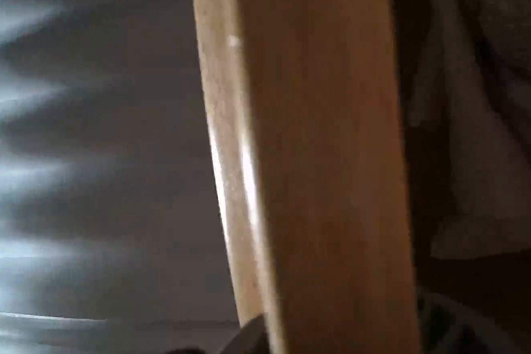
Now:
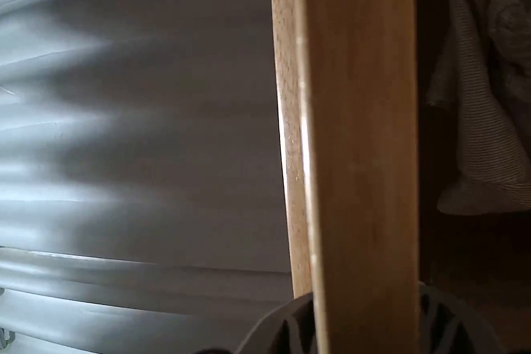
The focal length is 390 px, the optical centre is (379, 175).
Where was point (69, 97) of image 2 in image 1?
[25, 147]
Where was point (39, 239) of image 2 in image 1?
[3, 299]
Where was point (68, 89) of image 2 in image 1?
[23, 139]
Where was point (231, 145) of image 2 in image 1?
[197, 189]
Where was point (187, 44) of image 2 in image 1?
[145, 85]
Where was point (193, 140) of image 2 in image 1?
[156, 186]
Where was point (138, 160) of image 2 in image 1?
[99, 210]
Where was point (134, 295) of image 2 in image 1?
out of view
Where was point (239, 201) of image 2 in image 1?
[208, 248]
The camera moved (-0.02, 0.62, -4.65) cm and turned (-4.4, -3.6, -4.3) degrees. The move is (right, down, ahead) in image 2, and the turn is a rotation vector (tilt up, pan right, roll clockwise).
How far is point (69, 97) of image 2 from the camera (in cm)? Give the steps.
In image 1: (25, 147)
Lens distortion: too large to triangulate
Depth by eye ≈ 109.4 cm
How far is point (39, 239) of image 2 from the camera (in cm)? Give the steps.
In image 1: (3, 299)
Lens distortion: too large to triangulate
Depth by eye ≈ 120.2 cm
